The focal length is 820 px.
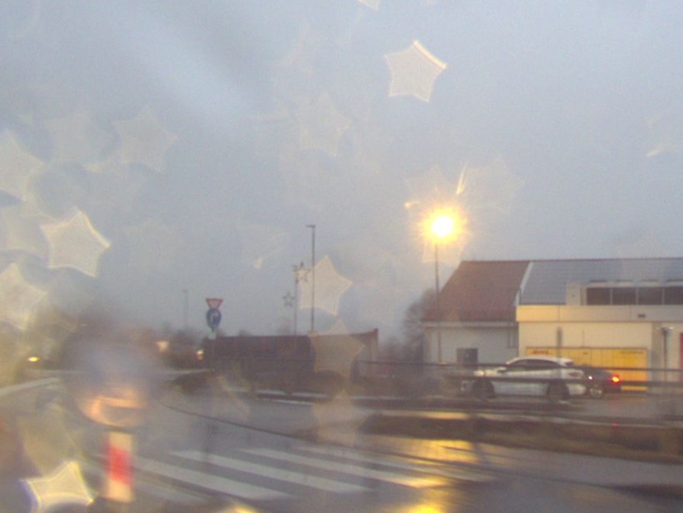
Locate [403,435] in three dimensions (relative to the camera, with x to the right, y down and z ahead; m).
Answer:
(1.12, 3.10, 14.42)

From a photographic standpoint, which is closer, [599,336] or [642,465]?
[642,465]

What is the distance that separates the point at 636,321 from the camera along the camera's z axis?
1463 inches

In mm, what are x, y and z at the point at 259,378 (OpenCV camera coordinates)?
(-602, 895, 6179)

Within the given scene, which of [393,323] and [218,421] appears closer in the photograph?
[218,421]

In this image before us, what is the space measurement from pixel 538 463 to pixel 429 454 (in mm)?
1796

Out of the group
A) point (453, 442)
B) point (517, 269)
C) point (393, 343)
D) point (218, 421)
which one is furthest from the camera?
point (517, 269)

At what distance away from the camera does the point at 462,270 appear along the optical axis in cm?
5736

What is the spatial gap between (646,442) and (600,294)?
26.8 metres

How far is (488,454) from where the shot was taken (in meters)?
12.2

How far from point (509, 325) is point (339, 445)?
105ft

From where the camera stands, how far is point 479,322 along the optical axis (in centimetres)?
4480

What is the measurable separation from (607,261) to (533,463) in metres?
46.5

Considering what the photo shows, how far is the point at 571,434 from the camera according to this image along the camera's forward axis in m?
13.9

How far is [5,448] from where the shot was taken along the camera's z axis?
10.8 m

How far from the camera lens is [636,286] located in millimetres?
38602

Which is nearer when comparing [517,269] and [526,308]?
[526,308]

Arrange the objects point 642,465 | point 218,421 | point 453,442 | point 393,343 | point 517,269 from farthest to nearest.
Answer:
point 517,269 → point 393,343 → point 453,442 → point 642,465 → point 218,421

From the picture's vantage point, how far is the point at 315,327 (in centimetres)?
4664

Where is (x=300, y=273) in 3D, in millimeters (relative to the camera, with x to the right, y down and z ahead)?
(-2294, 1007, 47691)

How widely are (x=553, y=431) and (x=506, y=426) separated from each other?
1.61 meters

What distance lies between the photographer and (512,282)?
173 ft

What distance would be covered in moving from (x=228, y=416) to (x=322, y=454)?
20.7 ft
